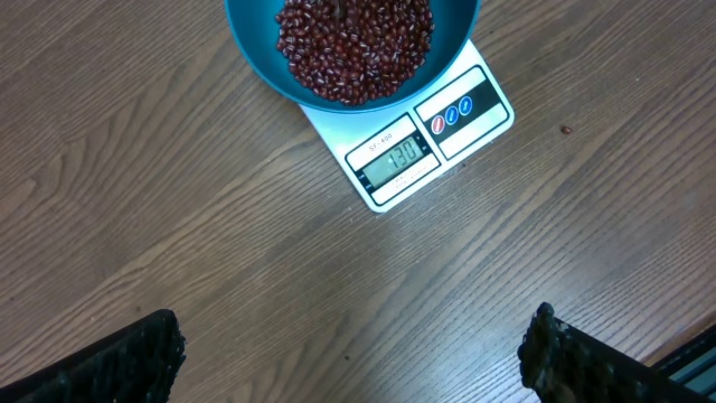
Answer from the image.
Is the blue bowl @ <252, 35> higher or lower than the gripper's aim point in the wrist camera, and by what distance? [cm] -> Move 6.6cm up.
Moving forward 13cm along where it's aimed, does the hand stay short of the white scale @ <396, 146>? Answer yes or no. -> yes
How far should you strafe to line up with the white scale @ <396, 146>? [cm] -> Probably 3.3cm to the right.
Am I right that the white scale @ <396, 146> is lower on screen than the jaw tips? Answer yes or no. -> No.
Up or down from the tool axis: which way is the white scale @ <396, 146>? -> Move the gripper down.
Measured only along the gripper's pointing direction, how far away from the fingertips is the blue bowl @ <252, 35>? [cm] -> The blue bowl @ <252, 35> is 21.7cm ahead.
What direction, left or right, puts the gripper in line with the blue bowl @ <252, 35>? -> Left, no doubt.
